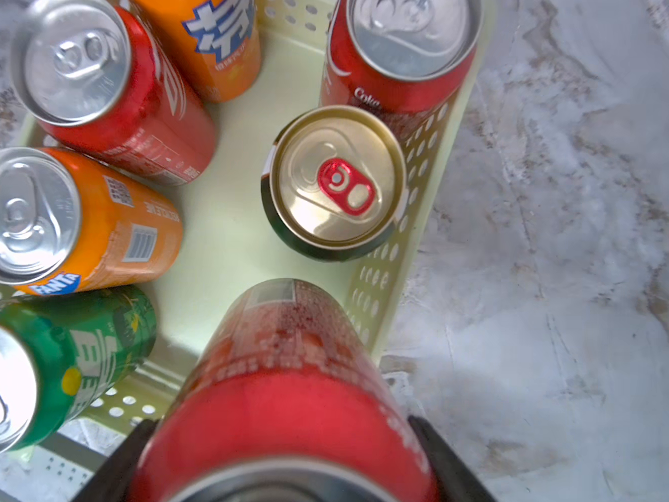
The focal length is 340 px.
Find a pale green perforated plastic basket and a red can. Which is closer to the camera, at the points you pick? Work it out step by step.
Pale green perforated plastic basket: pixel (232, 250), depth ≈ 25.3 cm
Red can: pixel (108, 97), depth ≈ 14.1 cm
Depths: 14.1 < 25.3
Closer to the camera: red can
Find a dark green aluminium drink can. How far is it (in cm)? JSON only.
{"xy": [11, 372], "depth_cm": 14.2}
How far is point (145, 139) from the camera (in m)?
0.166
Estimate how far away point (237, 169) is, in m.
0.254
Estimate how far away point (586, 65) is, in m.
0.245
